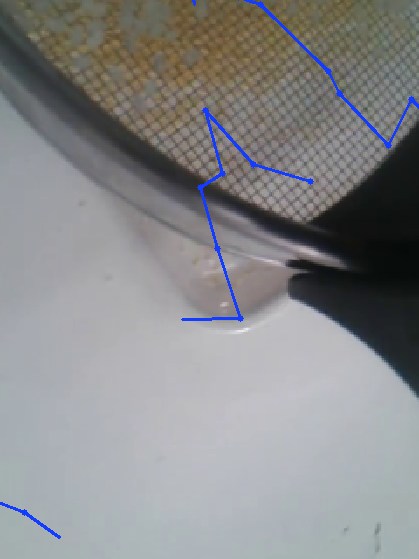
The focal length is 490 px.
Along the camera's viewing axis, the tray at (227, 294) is twenty-three centimetres out.
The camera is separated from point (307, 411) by twenty-four centimetres.
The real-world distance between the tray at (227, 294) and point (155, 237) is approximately four centimetres.
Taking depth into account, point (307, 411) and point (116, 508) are ten centimetres apart.
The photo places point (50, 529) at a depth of twenty-one centimetres.
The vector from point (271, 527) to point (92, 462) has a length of nine centimetres.
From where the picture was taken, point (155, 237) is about twenty-two centimetres away.
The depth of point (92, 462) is twenty-two centimetres.
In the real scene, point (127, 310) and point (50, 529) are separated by ten centimetres, point to point.
